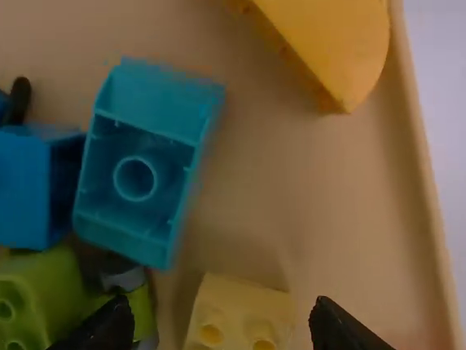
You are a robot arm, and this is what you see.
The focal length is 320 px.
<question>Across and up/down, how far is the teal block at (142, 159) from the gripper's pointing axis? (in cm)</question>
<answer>2.2 centimeters left, then 4.3 centimeters up</answer>
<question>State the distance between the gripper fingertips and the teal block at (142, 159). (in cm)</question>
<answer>5.1 centimeters</answer>
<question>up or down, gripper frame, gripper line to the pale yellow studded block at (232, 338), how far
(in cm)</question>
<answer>1.1 centimeters down</answer>
